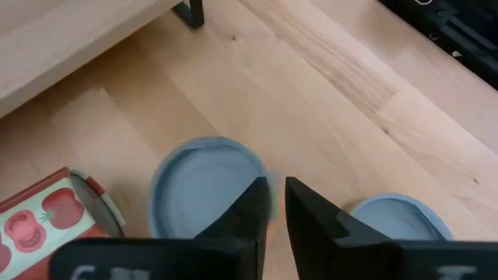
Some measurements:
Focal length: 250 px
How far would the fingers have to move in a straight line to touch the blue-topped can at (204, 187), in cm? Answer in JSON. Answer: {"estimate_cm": 4.7}
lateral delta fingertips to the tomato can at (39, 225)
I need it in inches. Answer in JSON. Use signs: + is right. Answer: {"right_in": -4.3}
